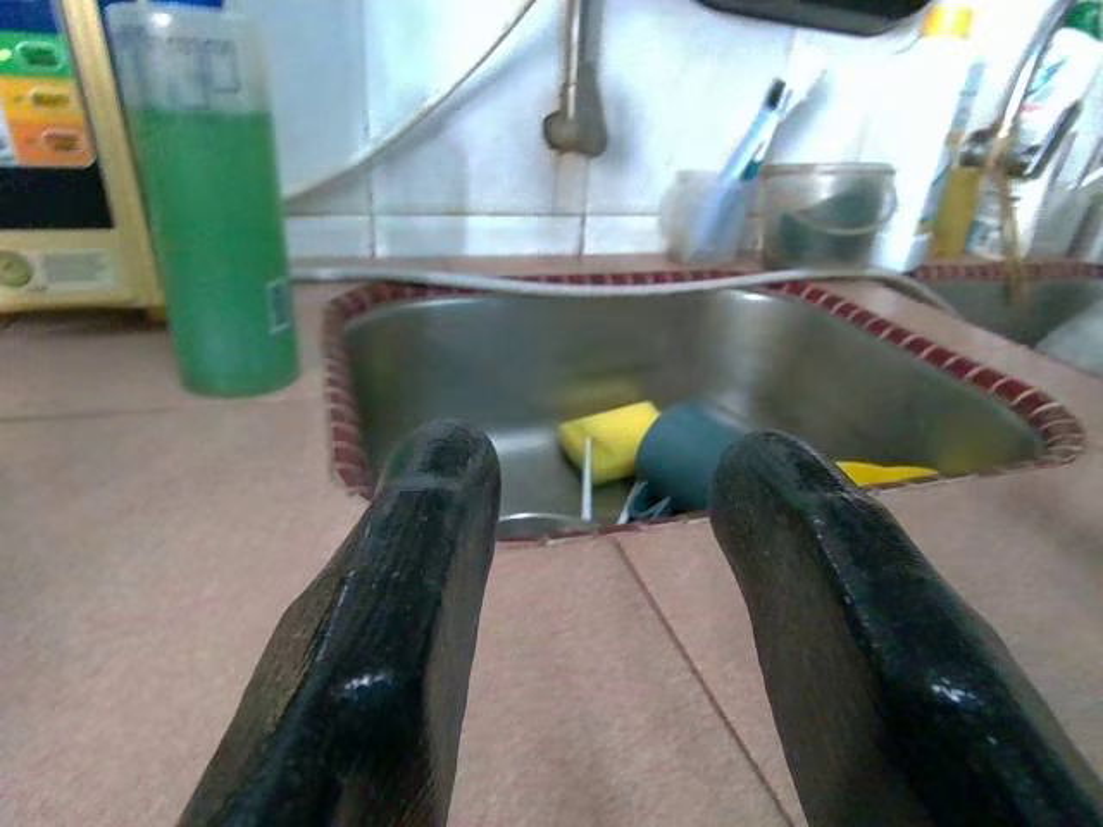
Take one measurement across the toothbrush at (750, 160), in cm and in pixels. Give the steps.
True size ≈ 22.0 cm
Edges: (701, 260), (806, 49)
Size in pixels = √((806 − 701)² + (260 − 49)²) = 236 px
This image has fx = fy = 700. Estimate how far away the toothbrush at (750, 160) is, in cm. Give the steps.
Distance = focal length × true size / size in pixels = 700 × 22.0 / 236 = 65.3 cm
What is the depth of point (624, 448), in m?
0.582
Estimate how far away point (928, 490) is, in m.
0.313
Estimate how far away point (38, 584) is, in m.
0.222
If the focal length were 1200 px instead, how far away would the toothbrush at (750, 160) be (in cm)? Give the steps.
Distance = focal length × true size / size in pixels = 1200 × 22.0 / 236 = 111.9 cm
